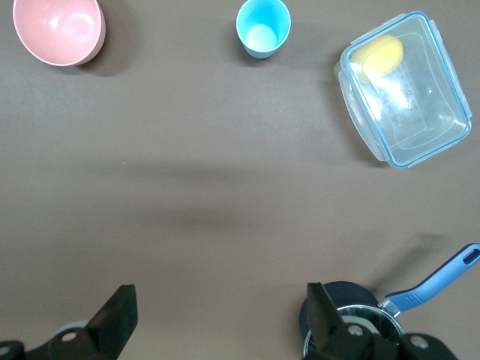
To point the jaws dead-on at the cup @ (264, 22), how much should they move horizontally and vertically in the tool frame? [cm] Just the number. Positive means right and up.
5.1, 28.2
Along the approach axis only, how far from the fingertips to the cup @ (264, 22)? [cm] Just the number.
34.2
